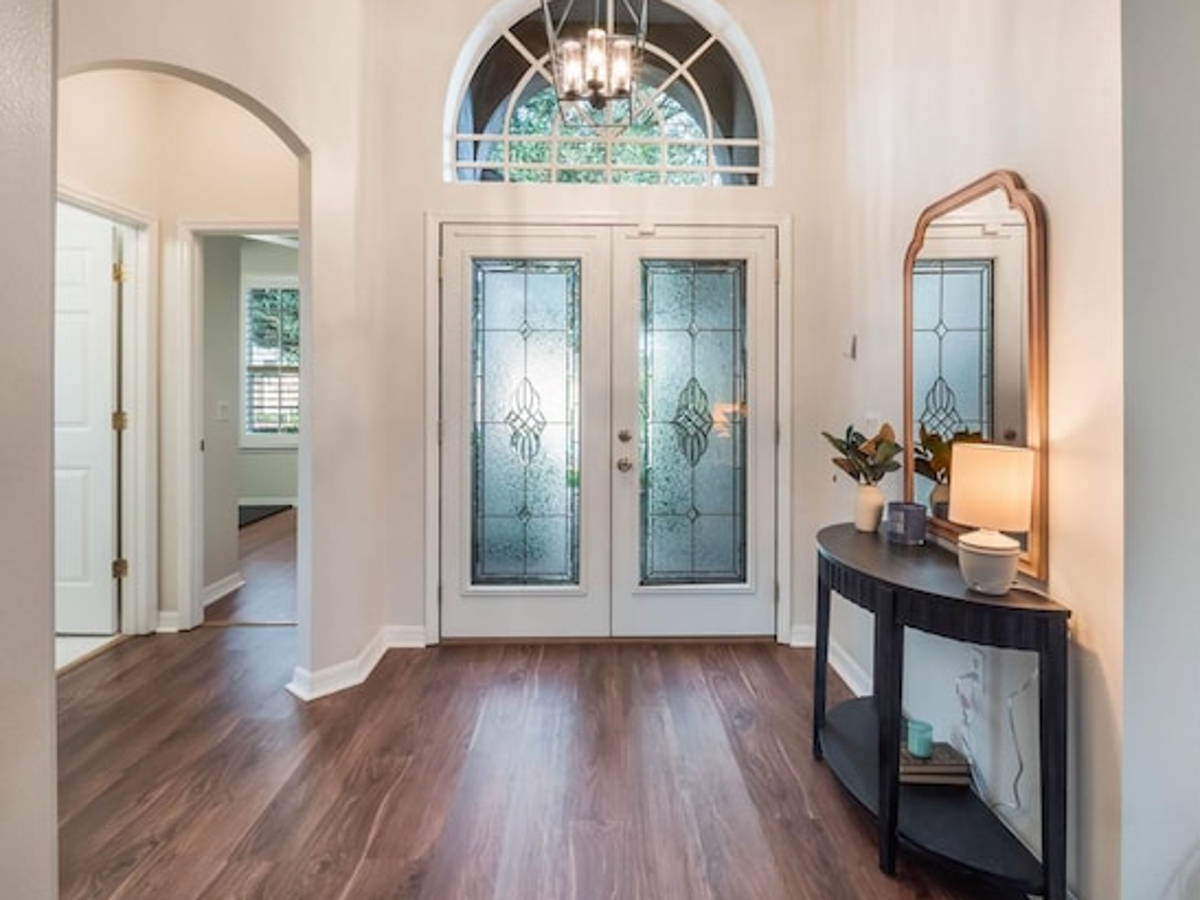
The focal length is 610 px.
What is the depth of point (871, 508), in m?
2.322
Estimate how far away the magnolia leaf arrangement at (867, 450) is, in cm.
231.2
